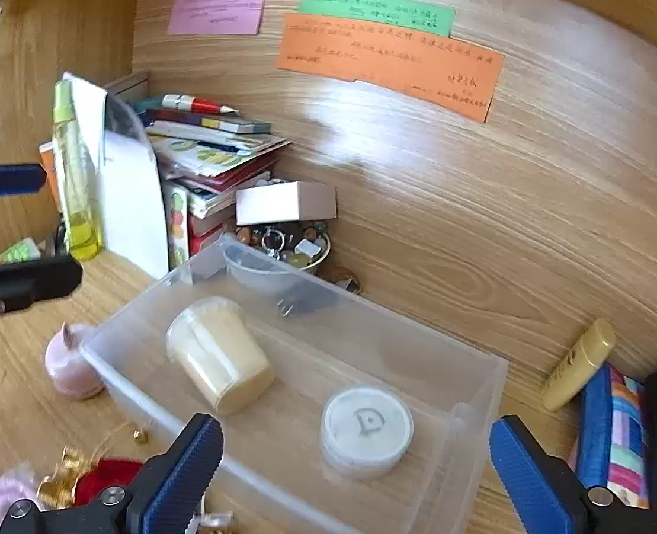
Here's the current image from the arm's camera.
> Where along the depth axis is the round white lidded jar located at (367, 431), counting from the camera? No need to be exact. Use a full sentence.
In this image, the depth of the round white lidded jar located at (367, 431) is roughly 9 inches.
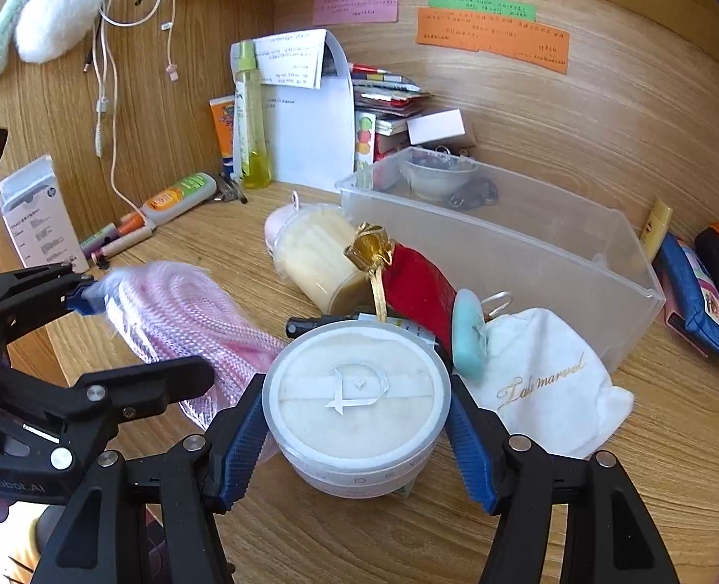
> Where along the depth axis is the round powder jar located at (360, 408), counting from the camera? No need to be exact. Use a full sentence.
In this image, the depth of the round powder jar located at (360, 408) is roughly 4 inches.
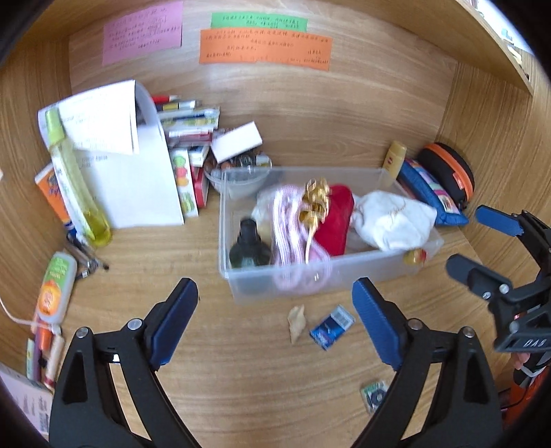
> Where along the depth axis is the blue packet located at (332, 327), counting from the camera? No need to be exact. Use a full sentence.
In this image, the depth of the blue packet located at (332, 327) is roughly 8 inches.
